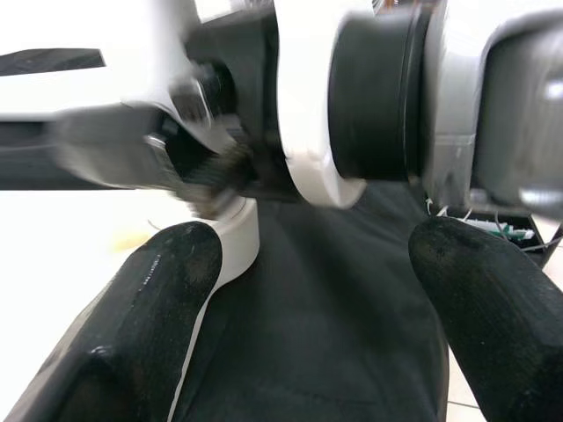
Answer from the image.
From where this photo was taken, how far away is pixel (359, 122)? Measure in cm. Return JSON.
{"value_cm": 7.3}
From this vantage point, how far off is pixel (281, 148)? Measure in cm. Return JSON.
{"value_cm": 8.0}
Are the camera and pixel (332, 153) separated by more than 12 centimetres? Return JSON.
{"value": false}
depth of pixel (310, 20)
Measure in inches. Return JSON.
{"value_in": 2.8}
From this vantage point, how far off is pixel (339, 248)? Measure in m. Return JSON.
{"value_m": 0.194}
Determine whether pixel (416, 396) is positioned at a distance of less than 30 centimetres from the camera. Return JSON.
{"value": true}
